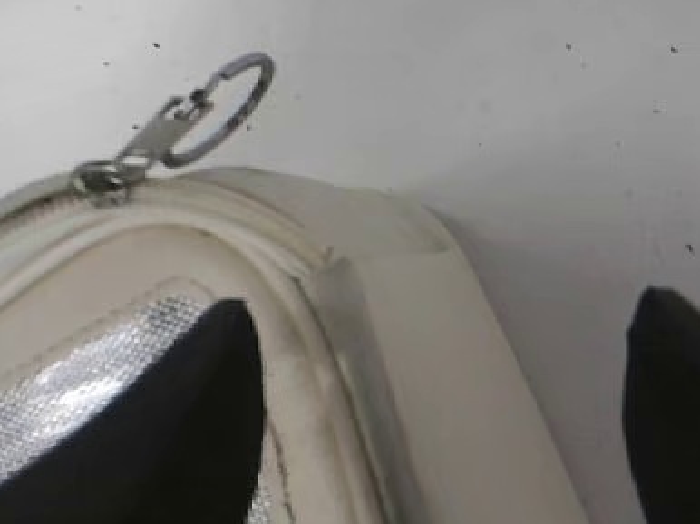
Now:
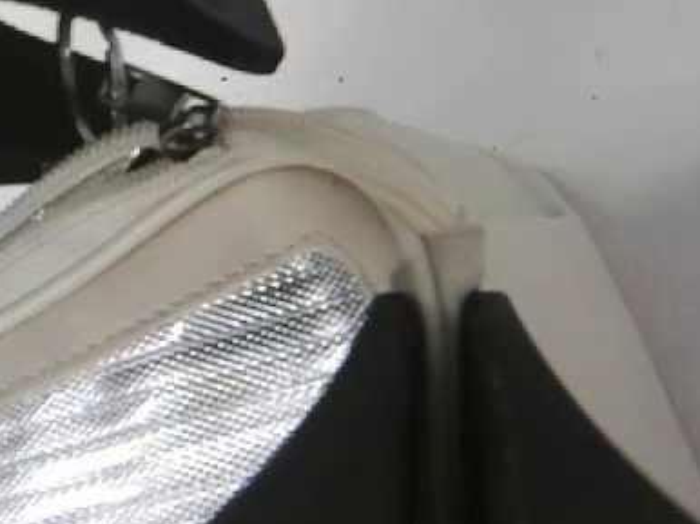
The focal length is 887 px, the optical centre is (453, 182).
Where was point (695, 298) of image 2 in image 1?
[566, 321]
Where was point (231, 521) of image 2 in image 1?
on the gripper
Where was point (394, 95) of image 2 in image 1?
[296, 141]
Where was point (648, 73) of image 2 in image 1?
[523, 122]
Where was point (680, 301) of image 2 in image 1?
[554, 325]
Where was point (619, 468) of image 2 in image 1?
on the gripper
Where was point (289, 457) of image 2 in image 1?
on the gripper
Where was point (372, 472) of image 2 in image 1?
on the gripper
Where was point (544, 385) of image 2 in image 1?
on the gripper
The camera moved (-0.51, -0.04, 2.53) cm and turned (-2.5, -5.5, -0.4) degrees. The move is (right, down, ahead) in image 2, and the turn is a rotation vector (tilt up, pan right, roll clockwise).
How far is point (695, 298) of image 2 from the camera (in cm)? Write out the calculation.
Match in image 1: (566, 321)
Lens distortion: small
With the camera's turn undone = (566, 321) rotated by (2.5, 5.5, 0.4) degrees = (652, 285)
Parallax in x = 652 - 695 = -43 px
Pixels from centre = 652 - 453 = 199 px
Depth = (focal length * move right - pixels from centre * move ahead) / parallax = (887 * (-0.51) - 199 * 2.53) / (-43) = (-452.37 - 503.47) / (-43) = -955.84 / (-43) = 22.2 cm
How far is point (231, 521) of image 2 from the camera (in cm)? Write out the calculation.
Match in image 1: it moves with the camera, so can't triangulate
Depth: about 7.1 cm
